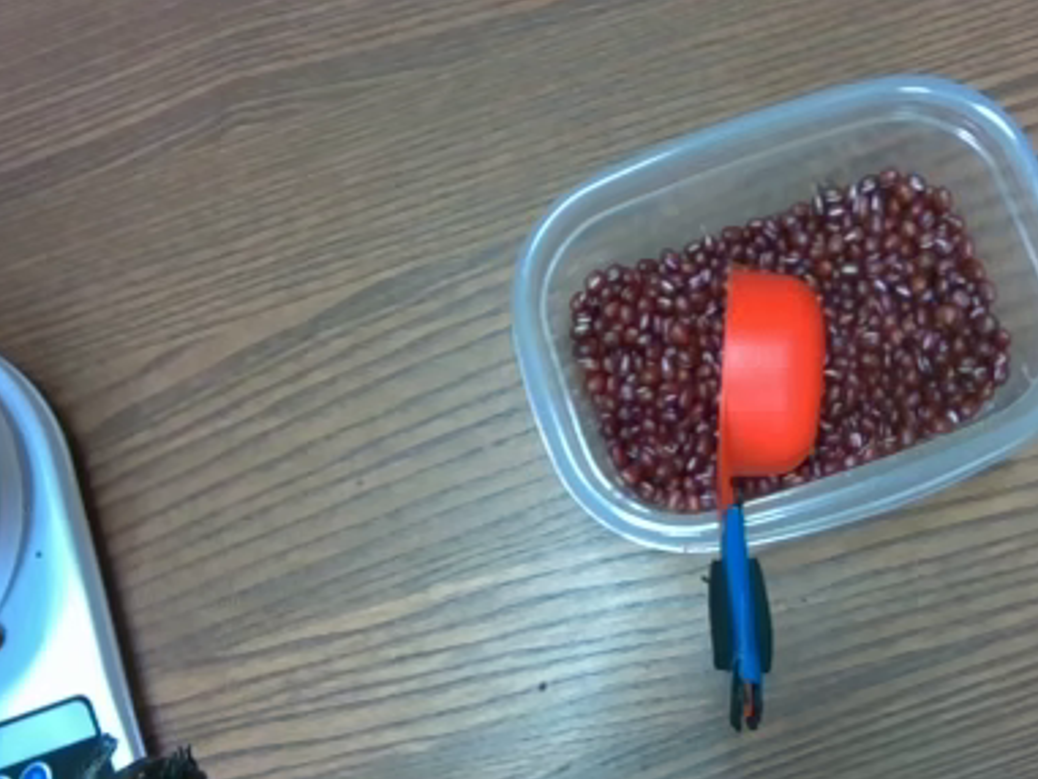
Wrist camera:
Prompt: how wide the orange scoop is?
[A] 2.9 cm
[B] 1.4 cm
Response: A

Prompt: Camera distance of the bowl at (919, 123)?
[A] 26.5 cm
[B] 50.9 cm
[C] 97.6 cm
Response: A

Prompt: how big is the orange scoop lengthwise
[A] 5.8 cm
[B] 4.0 cm
[C] 1.9 cm
[D] 2.7 cm
Response: A

